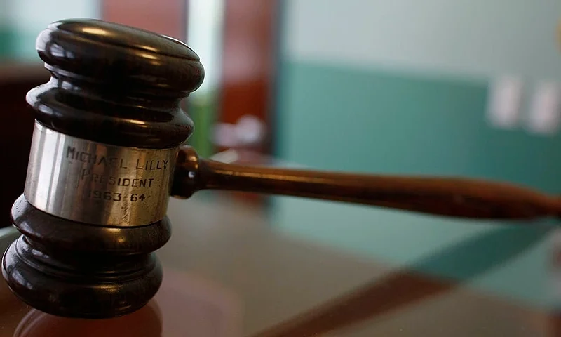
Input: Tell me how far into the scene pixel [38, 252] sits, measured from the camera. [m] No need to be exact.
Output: 0.9 m
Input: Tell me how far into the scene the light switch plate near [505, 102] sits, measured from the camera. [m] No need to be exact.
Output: 2.0 m
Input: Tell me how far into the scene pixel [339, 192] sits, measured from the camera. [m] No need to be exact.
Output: 1.1 m
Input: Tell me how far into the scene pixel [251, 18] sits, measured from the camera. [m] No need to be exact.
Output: 2.5 m
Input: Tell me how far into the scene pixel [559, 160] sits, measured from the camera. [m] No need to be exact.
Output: 2.0 m
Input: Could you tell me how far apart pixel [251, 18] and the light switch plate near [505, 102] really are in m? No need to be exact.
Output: 0.8 m
